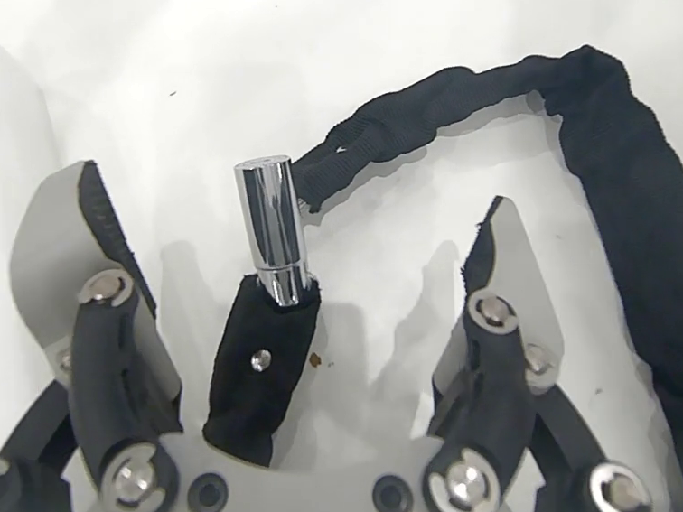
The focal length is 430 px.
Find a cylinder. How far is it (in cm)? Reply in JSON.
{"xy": [267, 192], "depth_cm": 13.7}
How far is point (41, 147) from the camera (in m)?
0.19
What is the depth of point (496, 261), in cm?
9.8
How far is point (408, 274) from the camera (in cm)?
16.5
